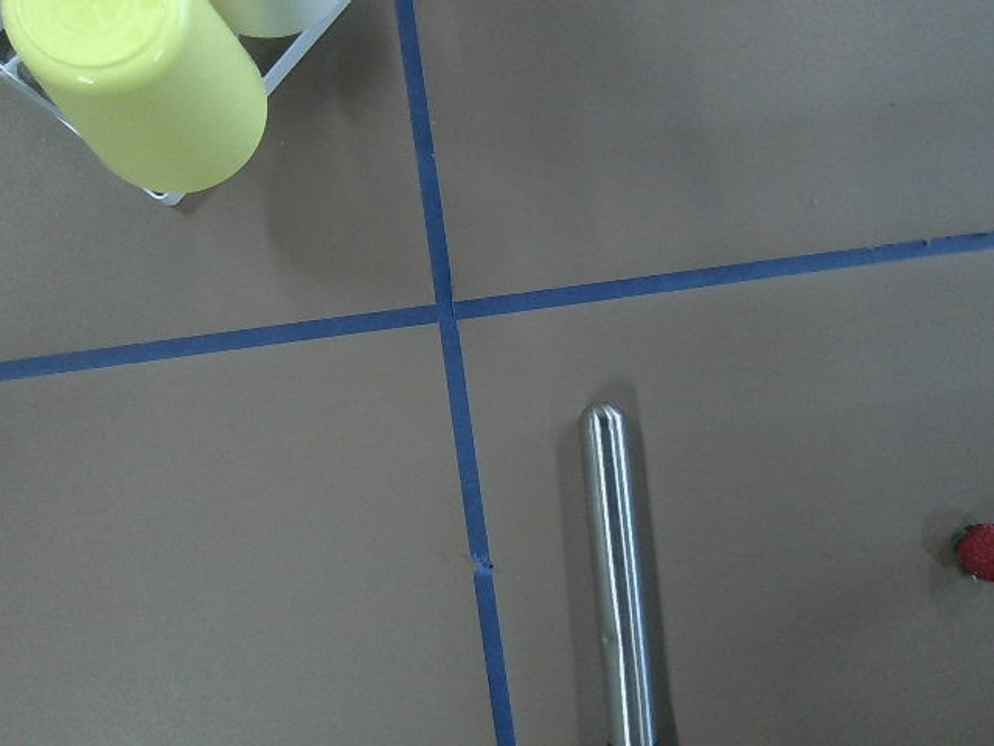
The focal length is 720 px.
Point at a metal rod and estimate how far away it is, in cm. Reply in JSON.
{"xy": [601, 423], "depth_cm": 37.1}
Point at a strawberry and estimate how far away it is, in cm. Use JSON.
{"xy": [968, 550], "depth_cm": 37.8}
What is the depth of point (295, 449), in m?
0.378
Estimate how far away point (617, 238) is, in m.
0.387
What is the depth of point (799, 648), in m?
0.388
